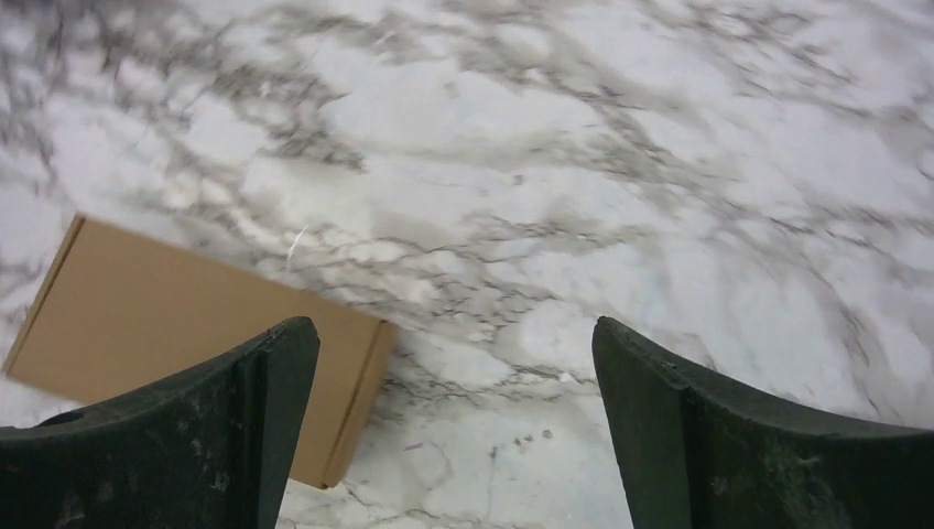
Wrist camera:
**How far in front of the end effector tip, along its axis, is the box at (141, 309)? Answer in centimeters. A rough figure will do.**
6cm

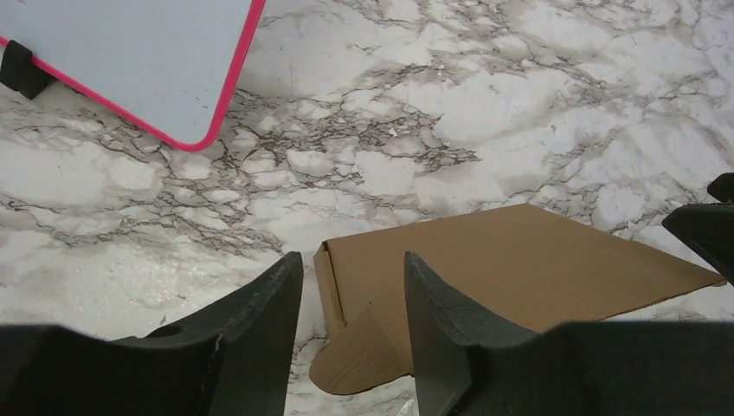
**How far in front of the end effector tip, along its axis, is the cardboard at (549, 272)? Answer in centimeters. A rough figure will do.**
3cm

